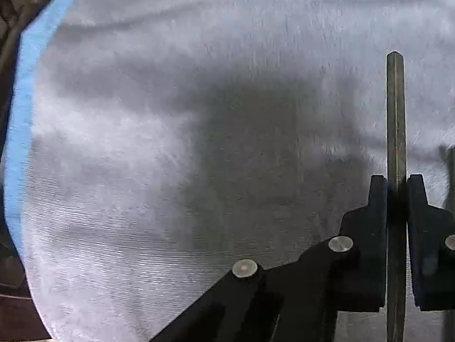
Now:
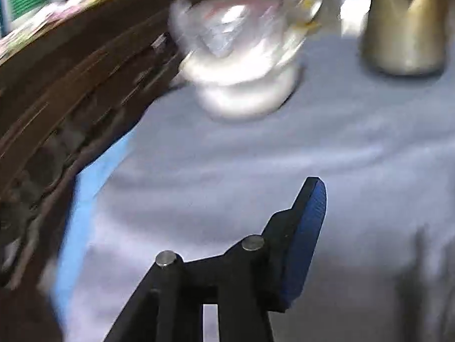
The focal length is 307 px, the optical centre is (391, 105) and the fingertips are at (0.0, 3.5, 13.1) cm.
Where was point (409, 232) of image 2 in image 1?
[453, 99]
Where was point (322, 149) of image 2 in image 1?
out of view
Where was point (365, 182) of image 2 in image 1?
[399, 24]
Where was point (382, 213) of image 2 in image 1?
[420, 68]
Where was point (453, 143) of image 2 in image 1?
out of view
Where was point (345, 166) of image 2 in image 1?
[373, 0]
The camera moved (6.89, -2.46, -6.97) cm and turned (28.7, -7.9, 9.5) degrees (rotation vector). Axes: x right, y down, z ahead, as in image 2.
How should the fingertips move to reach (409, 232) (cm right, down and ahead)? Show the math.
In image 1: (453, 99)
Lens distortion: small
Corrected for the turn = (453, 99) rotated by (-28.7, 7.9, -9.5) degrees = (522, 251)
Parallax in x = 522 - 409 = 113 px
Pixels from centre = 522 - 391 = 131 px
Depth = (focal length * move right - pixels from centre * move ahead) / parallax = (307 * 6.89 - 131 * (-6.97)) / 113 = (2115.23 - (-913.07)) / 113 = 3028.3 / 113 = 26.8 cm
Right of the camera ~ 1.7 cm
Down from the camera ~ 11.8 cm
From the fingertips = (right, down, depth) - fingertips = (1.7, 11.8, 26.8) - (0.0, 3.5, 13.1) = (1.7, 8.3, 13.7) cm
Is that point where the fingertips would close? no
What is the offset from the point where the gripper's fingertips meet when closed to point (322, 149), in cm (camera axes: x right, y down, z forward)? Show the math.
In image 1: out of view, so can't triangulate
Depth ~ 35.7 cm
Right of the camera ~ -8.2 cm
Down from the camera ~ 5.3 cm
From the fingertips = (right, down, depth) - fingertips = (-8.2, 5.3, 35.7) - (0.0, 3.5, 13.1) = (-8.2, 1.8, 22.6) cm
Is that point where the fingertips would close? no
